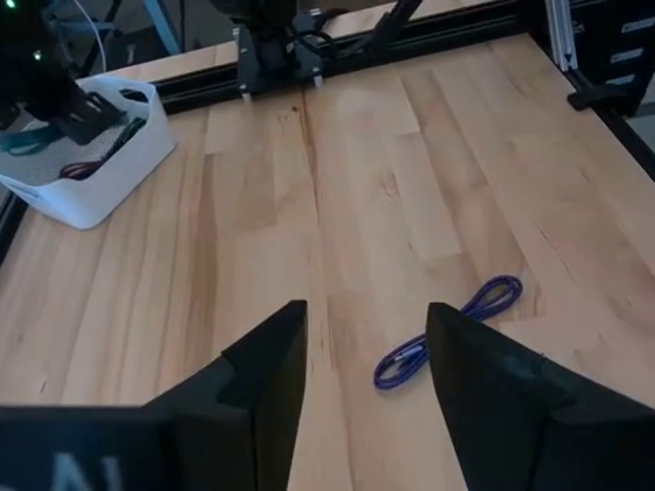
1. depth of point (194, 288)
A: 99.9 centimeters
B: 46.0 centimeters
B
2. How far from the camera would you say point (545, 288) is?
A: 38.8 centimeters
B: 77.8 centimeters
A
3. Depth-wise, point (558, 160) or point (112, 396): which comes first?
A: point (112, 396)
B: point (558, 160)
A
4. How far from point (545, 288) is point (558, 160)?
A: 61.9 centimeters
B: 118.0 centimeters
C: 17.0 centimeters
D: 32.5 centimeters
C
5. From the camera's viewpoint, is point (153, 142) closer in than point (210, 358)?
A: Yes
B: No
B
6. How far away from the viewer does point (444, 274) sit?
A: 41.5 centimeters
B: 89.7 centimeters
A
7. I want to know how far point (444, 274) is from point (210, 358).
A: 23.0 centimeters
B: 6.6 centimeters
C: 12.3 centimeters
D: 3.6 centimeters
A
